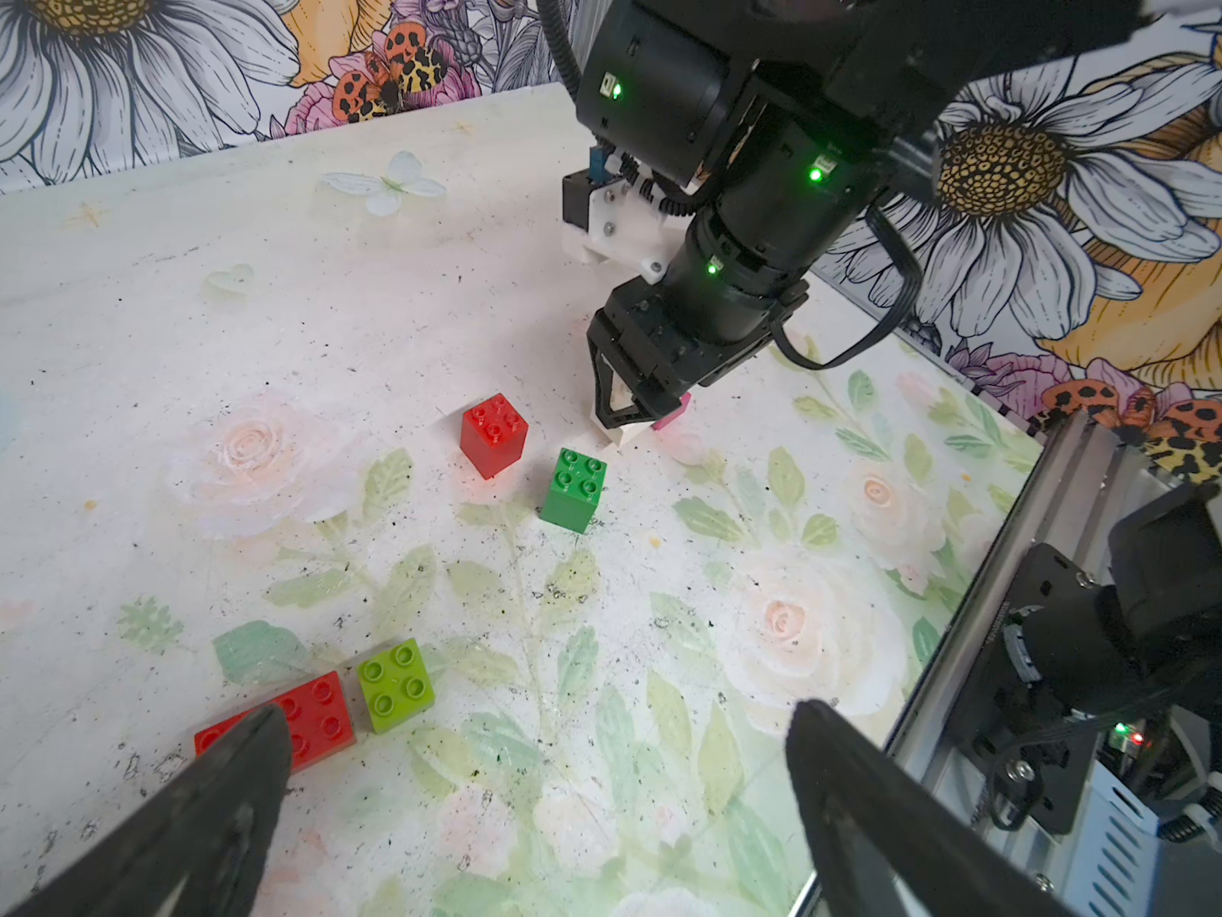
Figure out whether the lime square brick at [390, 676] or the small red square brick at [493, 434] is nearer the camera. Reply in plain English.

Depth-wise, of the small red square brick at [493, 434] and the lime square brick at [390, 676], the nearer is the lime square brick.

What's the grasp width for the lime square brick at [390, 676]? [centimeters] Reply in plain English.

The lime square brick at [390, 676] measures 3 centimeters across.

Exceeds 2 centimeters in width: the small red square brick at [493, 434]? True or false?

True.

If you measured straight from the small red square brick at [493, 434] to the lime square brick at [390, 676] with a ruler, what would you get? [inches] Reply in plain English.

The straight-line distance between the small red square brick at [493, 434] and the lime square brick at [390, 676] is 5 inches.

